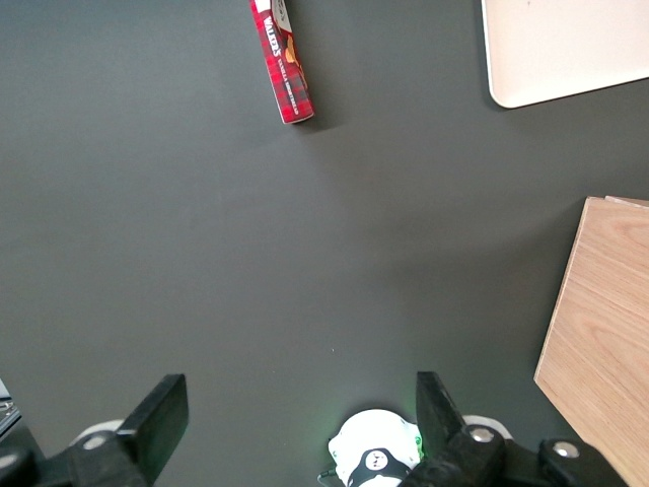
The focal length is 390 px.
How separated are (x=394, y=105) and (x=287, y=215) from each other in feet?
0.775

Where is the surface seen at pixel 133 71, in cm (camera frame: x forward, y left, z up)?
(57.4, 28.5, 26.1)

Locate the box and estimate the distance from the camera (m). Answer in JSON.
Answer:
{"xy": [283, 61], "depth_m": 0.478}

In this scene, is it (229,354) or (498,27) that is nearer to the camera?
(498,27)

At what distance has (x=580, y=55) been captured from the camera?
568mm

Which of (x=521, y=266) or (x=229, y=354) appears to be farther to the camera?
(x=229, y=354)

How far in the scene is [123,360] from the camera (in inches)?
28.28

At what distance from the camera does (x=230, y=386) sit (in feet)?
2.409

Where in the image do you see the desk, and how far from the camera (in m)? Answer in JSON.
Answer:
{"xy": [202, 255], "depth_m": 0.657}

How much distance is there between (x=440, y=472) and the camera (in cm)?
8.3

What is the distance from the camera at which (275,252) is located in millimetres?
654

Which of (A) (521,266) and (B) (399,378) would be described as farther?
(B) (399,378)

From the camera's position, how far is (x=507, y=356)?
71.5 cm

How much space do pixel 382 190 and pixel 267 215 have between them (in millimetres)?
189

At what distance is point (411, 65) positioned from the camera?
0.572m

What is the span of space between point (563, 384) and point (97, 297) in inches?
31.59

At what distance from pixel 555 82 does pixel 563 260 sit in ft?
0.932

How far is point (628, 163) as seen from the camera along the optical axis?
0.613 meters

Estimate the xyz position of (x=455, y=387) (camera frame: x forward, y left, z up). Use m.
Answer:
(0.735, -0.241, -0.259)
